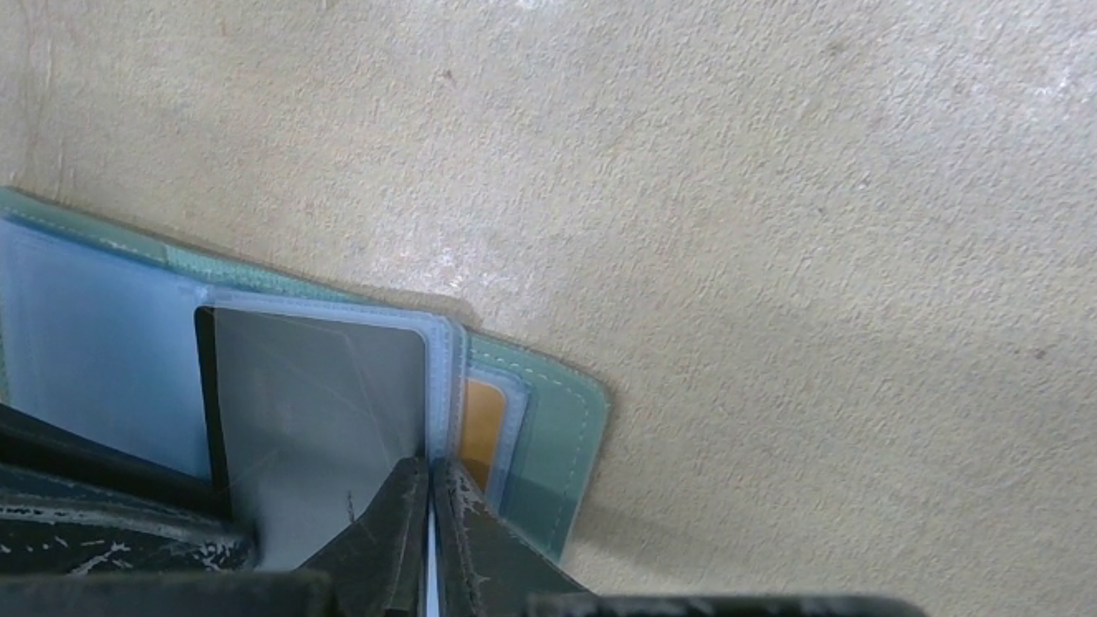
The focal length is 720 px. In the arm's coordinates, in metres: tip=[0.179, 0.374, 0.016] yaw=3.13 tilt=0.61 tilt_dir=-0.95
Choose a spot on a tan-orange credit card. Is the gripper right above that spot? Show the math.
Tan-orange credit card: at (485, 402)
Spot straight below the gripper: (450, 462)
Offset right in the image ≈ 0.009 m
Offset up in the image ≈ 0.016 m
Image right, in the arm's axes = (cos(yaw), sin(yaw)) = (cos(3.13), sin(3.13)) = (-1.000, 0.012)
Image up, in the arm's axes = (-sin(yaw), cos(yaw)) = (-0.012, -1.000)
Move = offset right × image right + offset up × image up = 0.009 × (-1.000, 0.012) + 0.016 × (-0.012, -1.000) = (-0.009, -0.016) m
Target = tip + move = (0.179, 0.374) + (-0.009, -0.016) = (0.170, 0.358) m
Distance to move = √((-0.009)² + (-0.016)²) = 0.018 m
Lined up (within 0.02 m)? 0.018 < 0.02, so yes
